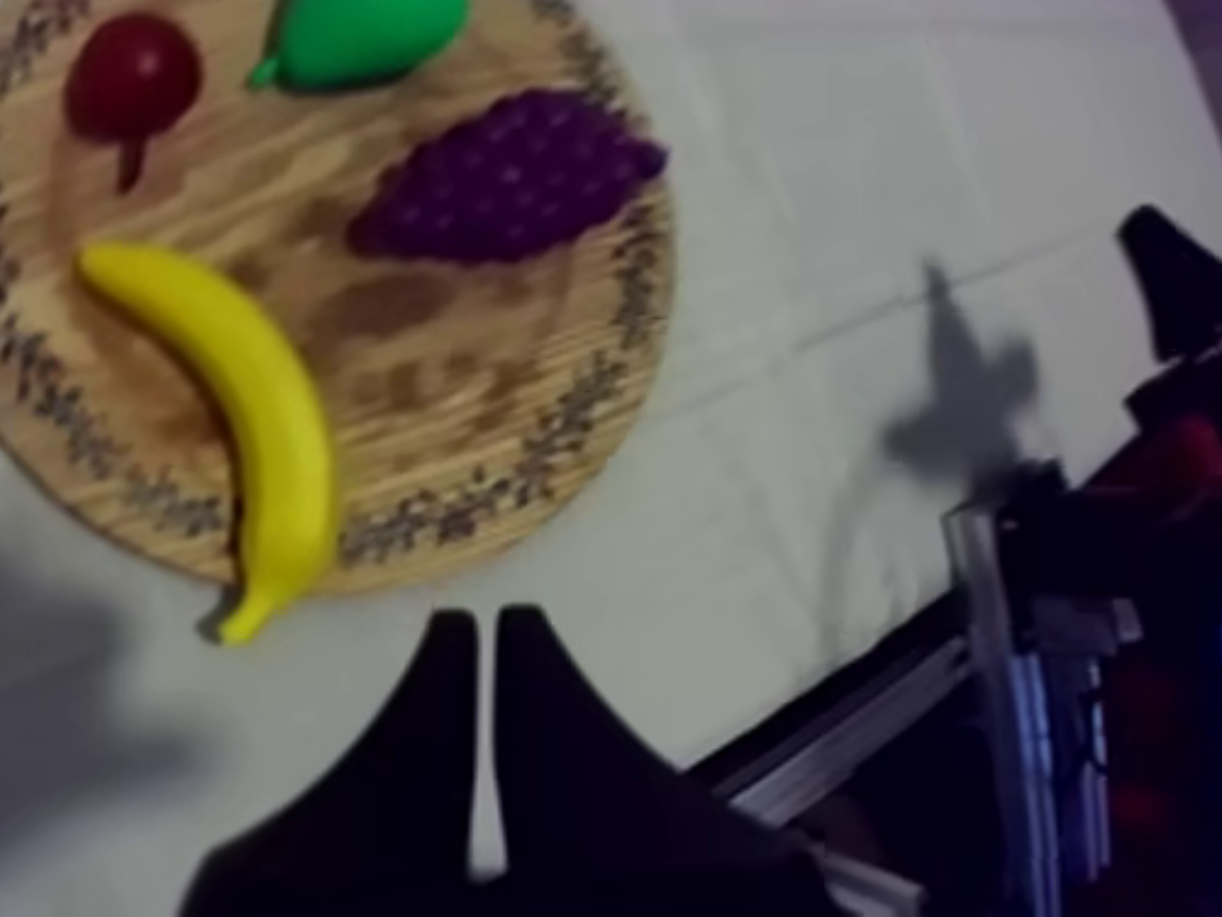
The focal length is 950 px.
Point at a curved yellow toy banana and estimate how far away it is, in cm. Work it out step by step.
Pixel: (186, 301)
Endpoints: (168, 251), (300, 593)
Apparent span = √((300 - 168)² + (593 - 251)²) = 367 px
Real span ≈ 14.0 cm
Depth = focal length × real span / apparent span = 950 × 14.0 / 367 = 36.2 cm
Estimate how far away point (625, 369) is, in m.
0.412
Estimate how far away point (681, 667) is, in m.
0.428
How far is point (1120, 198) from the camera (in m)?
0.652
